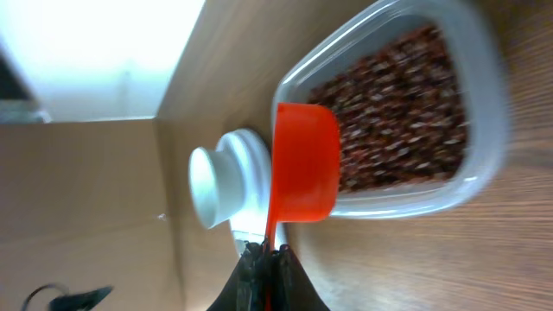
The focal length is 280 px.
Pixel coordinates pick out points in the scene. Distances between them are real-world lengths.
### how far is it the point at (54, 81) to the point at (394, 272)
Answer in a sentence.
From the point at (54, 81) to the point at (394, 272) it is 93.2 centimeters.

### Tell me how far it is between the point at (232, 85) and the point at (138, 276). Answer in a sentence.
The real-world distance between the point at (232, 85) and the point at (138, 276) is approximately 92.0 centimeters.

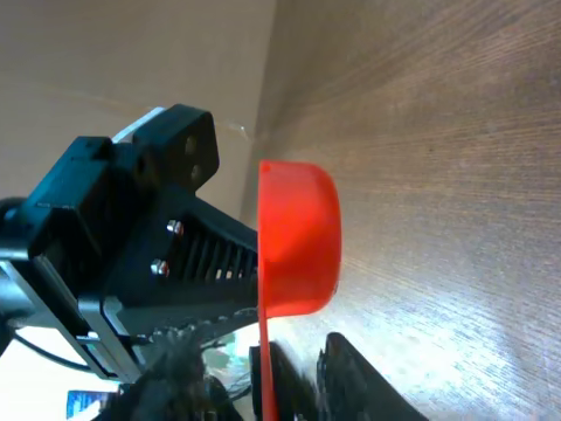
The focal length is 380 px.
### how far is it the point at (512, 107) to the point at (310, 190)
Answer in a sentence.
From the point at (512, 107) to the point at (310, 190) it is 15.5 centimeters.

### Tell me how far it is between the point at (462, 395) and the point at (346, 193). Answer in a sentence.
The real-world distance between the point at (462, 395) and the point at (346, 193) is approximately 21.3 centimeters.

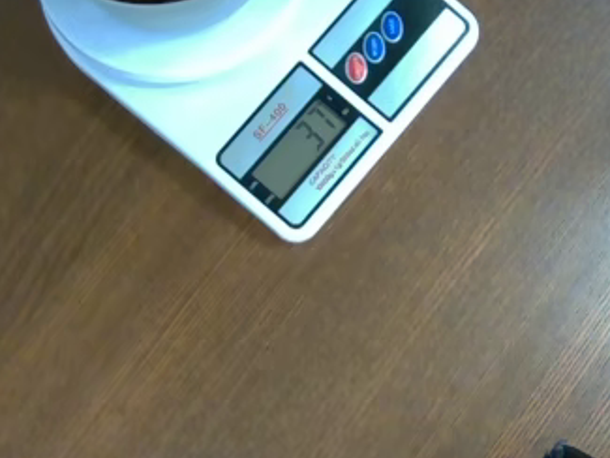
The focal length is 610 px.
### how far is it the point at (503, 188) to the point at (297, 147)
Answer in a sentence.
From the point at (503, 188) to the point at (297, 147) it is 11.1 centimeters.

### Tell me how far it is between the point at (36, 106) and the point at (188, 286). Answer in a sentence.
The real-world distance between the point at (36, 106) and the point at (188, 286) is approximately 13.5 centimeters.

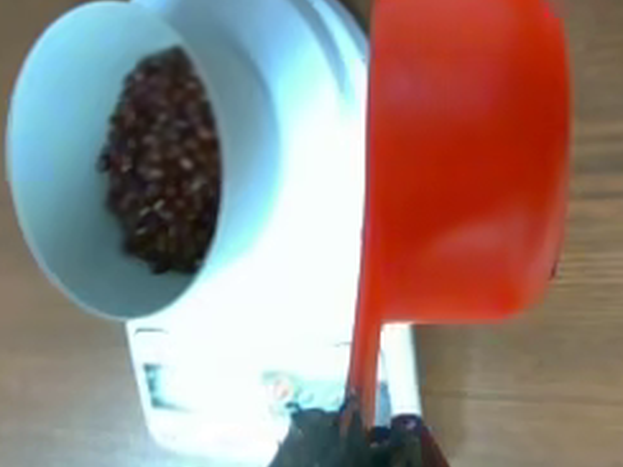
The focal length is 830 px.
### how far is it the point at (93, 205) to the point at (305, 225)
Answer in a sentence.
From the point at (93, 205) to the point at (305, 225) it is 9.9 centimeters.

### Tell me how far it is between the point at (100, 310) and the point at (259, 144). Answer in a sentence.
The real-world distance between the point at (100, 310) and the point at (259, 144) is approximately 9.2 centimeters.

